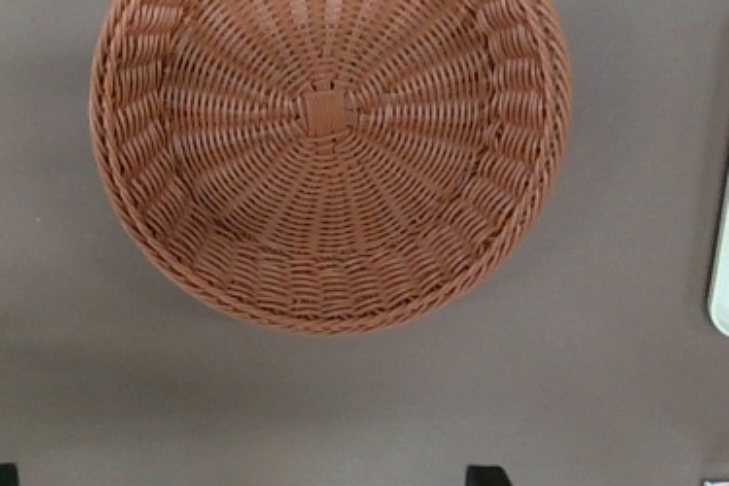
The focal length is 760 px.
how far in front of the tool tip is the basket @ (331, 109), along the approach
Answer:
35.1 cm.
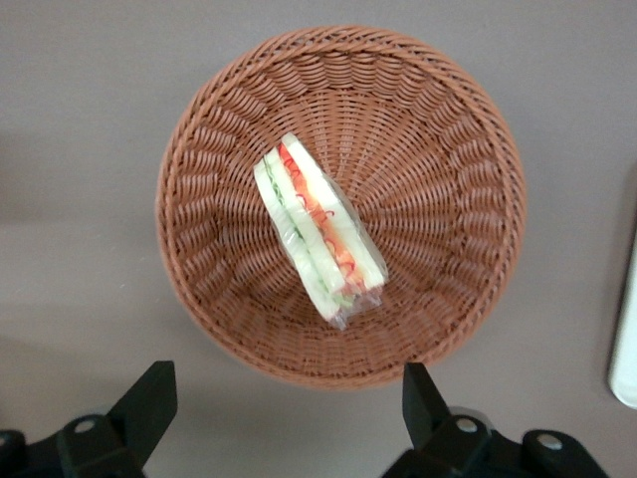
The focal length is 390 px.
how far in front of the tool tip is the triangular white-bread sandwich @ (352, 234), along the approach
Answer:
10.1 cm.
